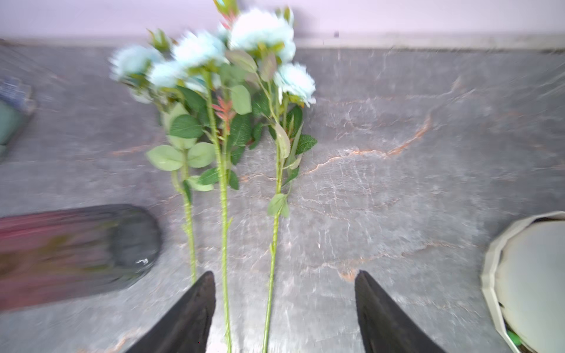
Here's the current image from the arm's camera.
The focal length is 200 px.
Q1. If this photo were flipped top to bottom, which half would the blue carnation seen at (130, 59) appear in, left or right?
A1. Left.

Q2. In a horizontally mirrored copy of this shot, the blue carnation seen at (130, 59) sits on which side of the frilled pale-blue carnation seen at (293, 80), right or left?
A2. Right.

